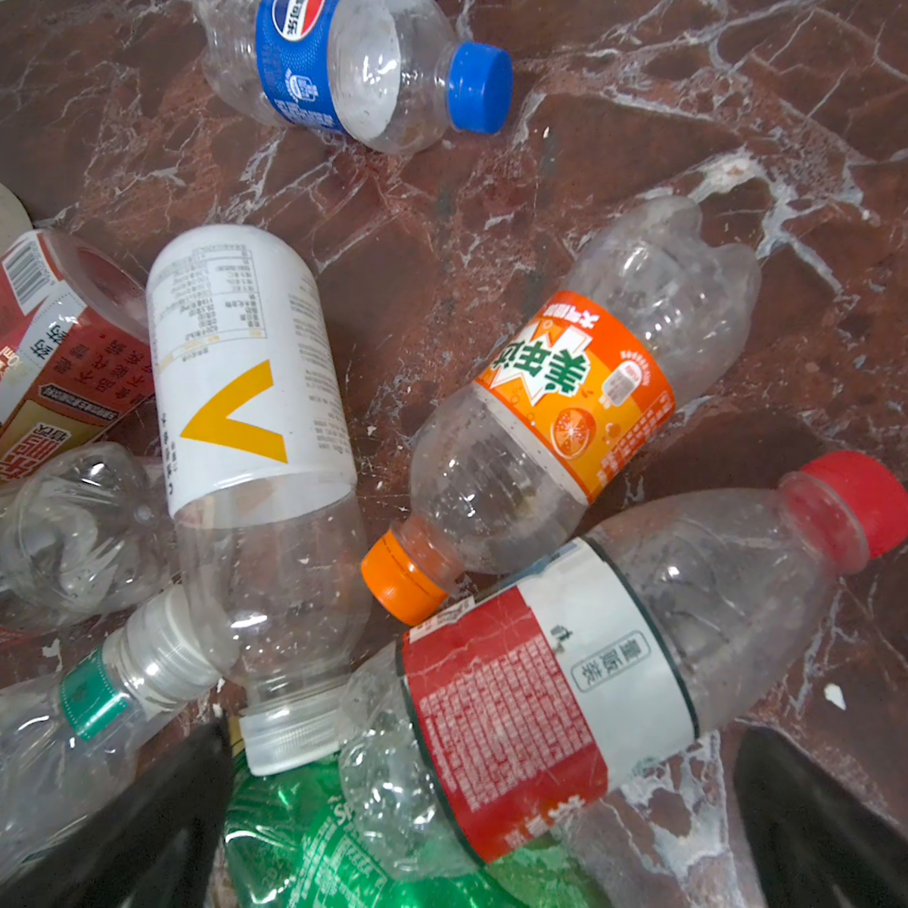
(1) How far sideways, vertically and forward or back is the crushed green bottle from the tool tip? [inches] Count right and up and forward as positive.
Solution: -2.1, -3.4, 1.1
